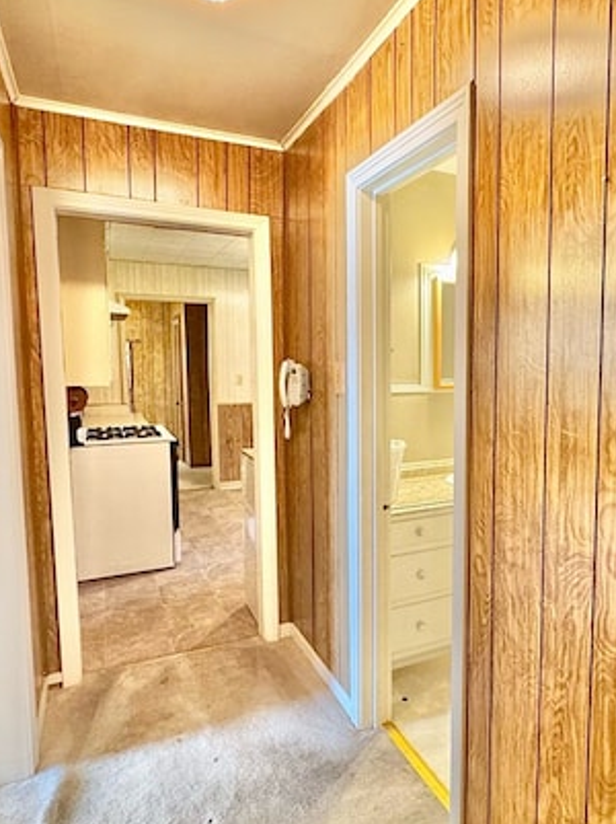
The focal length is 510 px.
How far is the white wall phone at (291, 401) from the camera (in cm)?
236.9
